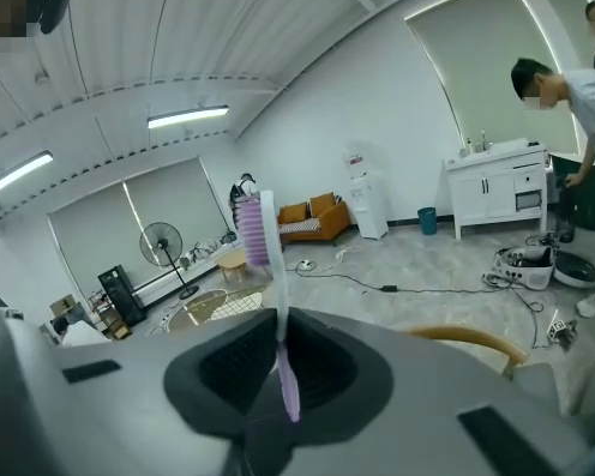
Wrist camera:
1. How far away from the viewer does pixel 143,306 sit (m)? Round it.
2.6
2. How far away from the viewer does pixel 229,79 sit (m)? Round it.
1.8
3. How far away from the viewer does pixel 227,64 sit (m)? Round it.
1.5
